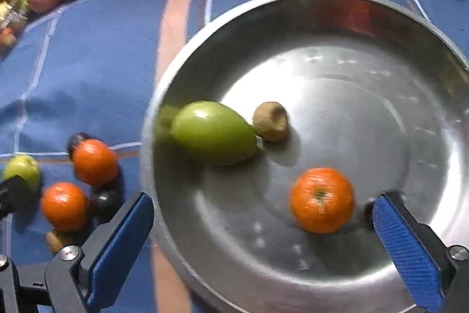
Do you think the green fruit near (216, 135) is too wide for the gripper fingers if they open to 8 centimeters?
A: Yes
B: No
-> B
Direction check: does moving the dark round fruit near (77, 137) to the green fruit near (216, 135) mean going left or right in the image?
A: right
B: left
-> A
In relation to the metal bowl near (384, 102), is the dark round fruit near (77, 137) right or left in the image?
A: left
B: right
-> A
